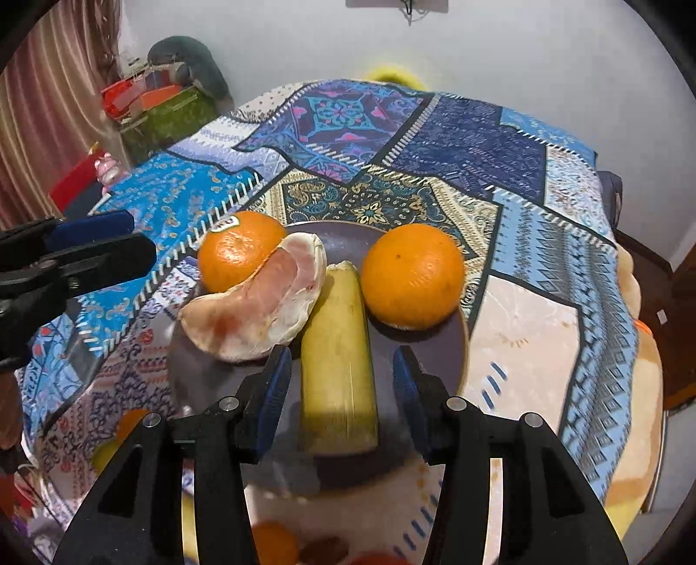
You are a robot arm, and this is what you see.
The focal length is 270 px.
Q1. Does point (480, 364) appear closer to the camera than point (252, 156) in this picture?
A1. Yes.

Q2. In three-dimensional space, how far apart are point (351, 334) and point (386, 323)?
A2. 2.8 cm.

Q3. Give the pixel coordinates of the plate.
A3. (452, 347)

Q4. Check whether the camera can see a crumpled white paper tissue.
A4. No.

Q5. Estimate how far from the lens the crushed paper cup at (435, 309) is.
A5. Not visible.

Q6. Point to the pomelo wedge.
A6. (261, 304)

